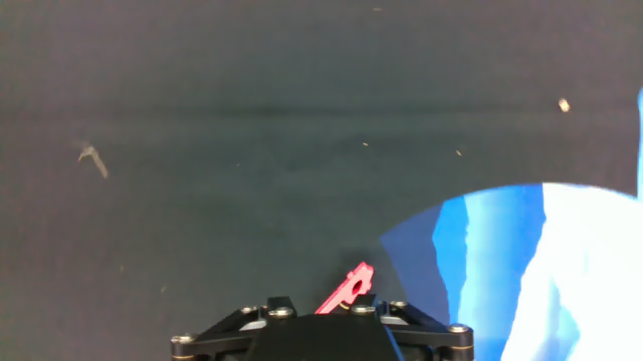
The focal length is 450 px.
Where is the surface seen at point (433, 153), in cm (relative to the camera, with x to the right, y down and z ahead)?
(7.3, -2.2, 30.6)

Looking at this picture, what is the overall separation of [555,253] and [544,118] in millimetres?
91

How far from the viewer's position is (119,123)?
1.027 feet

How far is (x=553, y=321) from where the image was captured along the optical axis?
31.2 centimetres

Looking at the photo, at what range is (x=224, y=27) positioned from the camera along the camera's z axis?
30.5cm

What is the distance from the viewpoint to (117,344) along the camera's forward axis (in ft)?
1.066

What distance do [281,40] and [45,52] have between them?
16.3cm

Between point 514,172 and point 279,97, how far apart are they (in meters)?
0.166

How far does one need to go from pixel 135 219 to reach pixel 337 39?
0.610 feet

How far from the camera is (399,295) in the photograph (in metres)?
0.315

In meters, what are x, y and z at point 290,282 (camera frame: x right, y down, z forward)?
(-0.024, 0.067, 0.317)

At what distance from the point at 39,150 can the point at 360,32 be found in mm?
235

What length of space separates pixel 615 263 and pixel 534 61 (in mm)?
146

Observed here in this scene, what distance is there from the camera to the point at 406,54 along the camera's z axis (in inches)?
11.87

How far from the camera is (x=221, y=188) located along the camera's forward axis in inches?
12.34

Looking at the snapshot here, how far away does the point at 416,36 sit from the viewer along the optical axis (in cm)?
30.0

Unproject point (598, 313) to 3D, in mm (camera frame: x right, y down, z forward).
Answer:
(186, 86, 310)

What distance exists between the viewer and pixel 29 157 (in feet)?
1.041
